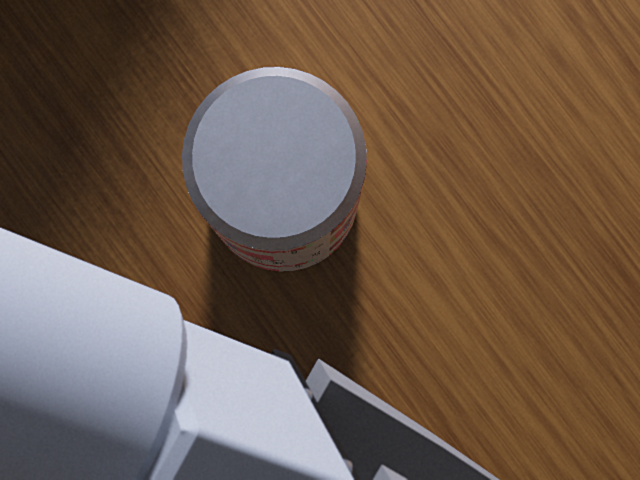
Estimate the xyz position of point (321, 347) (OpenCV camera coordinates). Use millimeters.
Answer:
(1, 47, 585)

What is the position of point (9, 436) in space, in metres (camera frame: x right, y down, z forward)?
(-0.060, 0.038, 0.257)

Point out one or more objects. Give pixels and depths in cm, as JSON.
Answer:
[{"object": "can", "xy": [276, 167], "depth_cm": 46.9}]

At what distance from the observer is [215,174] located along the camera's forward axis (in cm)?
46.9

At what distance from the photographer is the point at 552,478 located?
580mm

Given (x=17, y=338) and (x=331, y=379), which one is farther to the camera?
(x=331, y=379)

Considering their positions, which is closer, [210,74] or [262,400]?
[262,400]

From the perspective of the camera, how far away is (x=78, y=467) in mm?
264

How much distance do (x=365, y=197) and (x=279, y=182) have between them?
0.127 meters

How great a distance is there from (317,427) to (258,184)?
0.602 ft

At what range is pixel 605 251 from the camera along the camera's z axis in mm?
589

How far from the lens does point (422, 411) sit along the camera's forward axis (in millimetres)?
583

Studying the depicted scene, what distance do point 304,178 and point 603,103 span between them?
18.7 cm

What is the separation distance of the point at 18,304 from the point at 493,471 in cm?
36.1

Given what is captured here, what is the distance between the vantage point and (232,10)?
59.9 centimetres

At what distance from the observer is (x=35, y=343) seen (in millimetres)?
256

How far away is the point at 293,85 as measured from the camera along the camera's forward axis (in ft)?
1.548

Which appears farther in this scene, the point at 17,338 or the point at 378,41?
the point at 378,41
